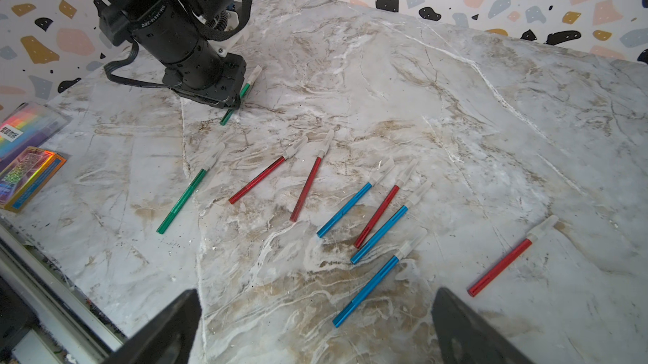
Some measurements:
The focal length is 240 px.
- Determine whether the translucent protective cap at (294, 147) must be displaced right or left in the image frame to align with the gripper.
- right
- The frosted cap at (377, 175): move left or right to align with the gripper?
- left
